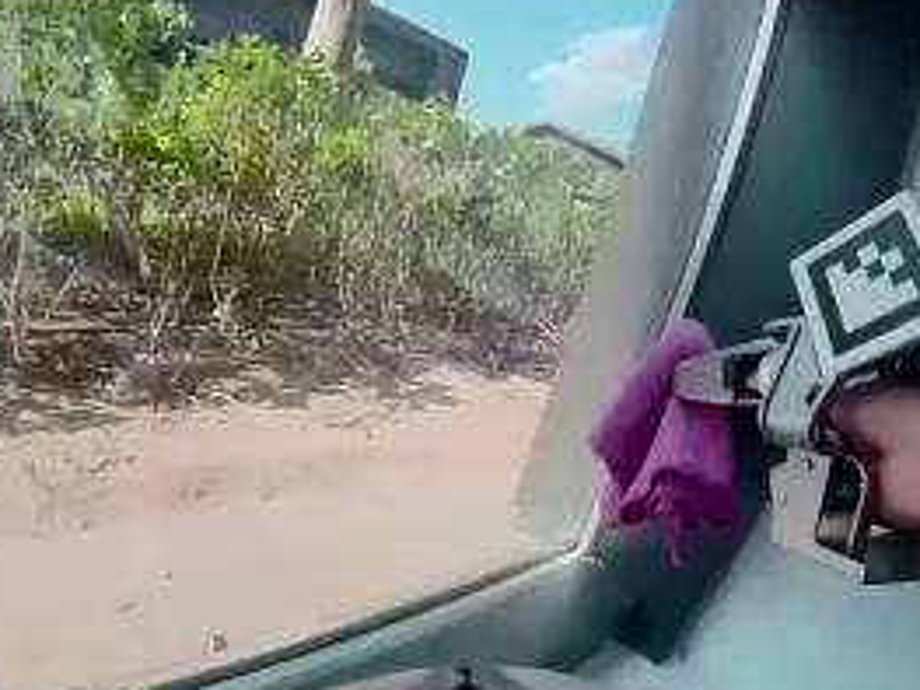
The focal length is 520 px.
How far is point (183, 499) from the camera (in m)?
0.695
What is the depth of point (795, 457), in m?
0.233
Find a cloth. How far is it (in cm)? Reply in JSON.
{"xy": [666, 450], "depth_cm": 32.2}
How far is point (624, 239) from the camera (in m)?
0.509
